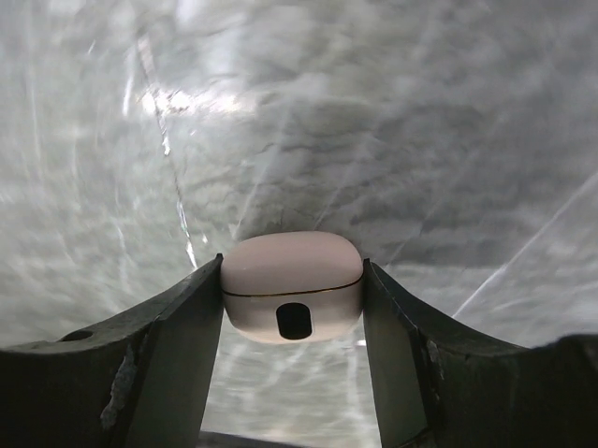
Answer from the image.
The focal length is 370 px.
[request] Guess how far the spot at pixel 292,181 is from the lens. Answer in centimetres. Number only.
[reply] 13.9
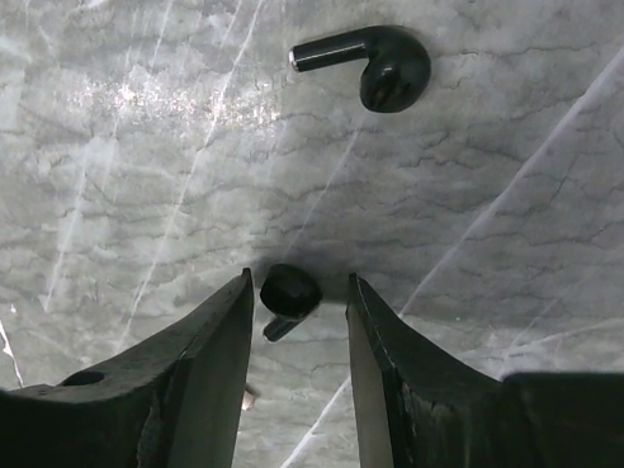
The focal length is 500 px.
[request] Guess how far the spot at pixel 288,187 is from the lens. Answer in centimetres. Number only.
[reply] 13.6
